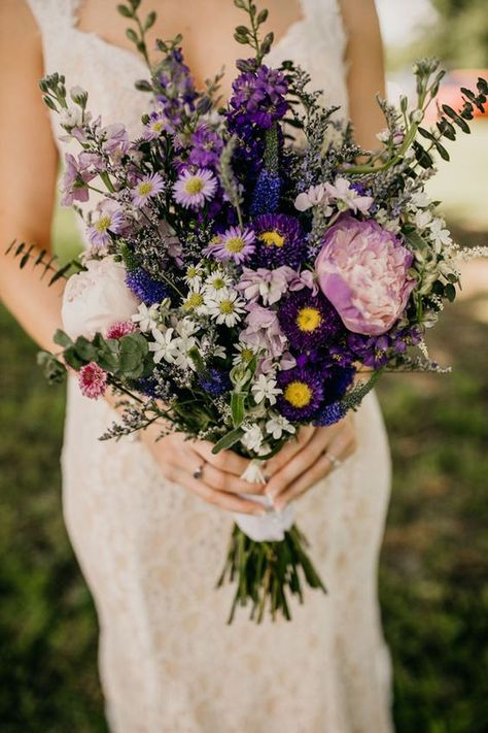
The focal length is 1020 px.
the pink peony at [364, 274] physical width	0.096 metres
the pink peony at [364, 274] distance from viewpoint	0.794 metres
